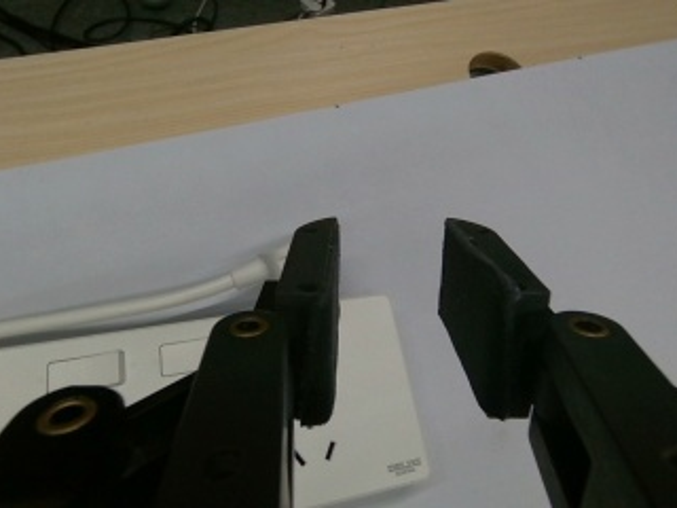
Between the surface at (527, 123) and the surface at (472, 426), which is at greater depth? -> the surface at (527, 123)
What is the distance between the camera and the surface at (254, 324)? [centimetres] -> 7.7 cm
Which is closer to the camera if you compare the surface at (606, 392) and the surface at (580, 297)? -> the surface at (606, 392)
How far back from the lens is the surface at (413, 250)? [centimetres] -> 26.5 cm
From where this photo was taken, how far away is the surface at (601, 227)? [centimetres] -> 28.7 cm
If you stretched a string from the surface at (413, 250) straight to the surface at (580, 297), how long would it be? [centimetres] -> 10.4 cm
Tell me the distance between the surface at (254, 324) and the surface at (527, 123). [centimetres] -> 29.5 cm
